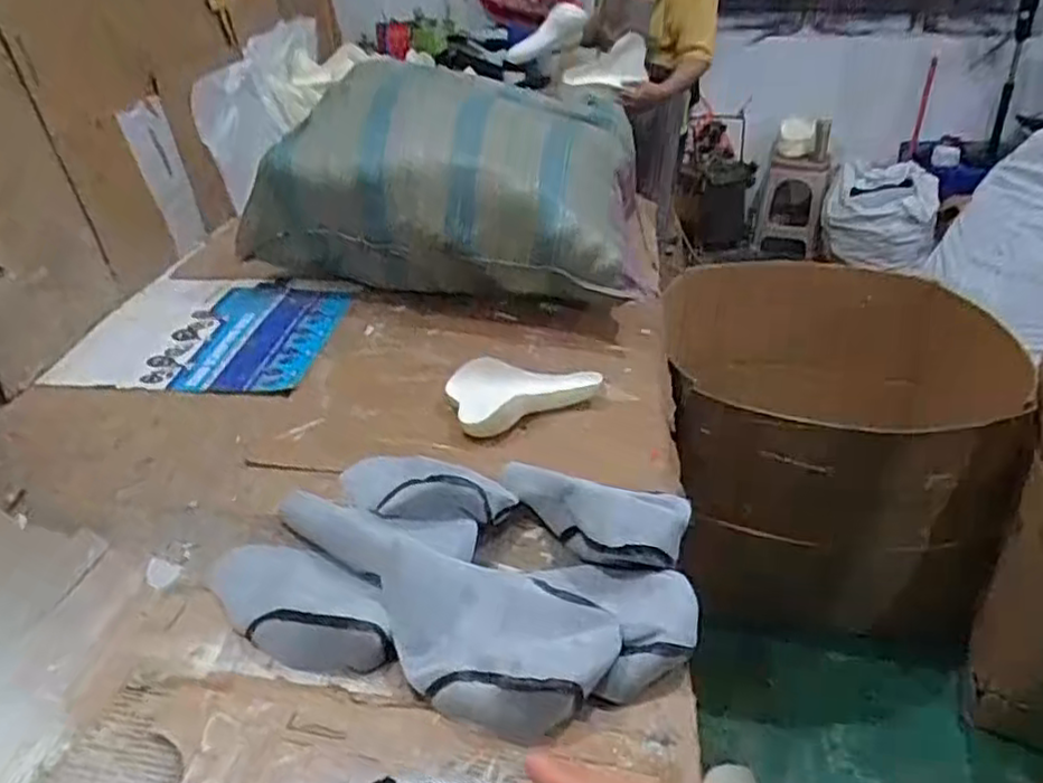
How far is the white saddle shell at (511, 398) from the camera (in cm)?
130.2
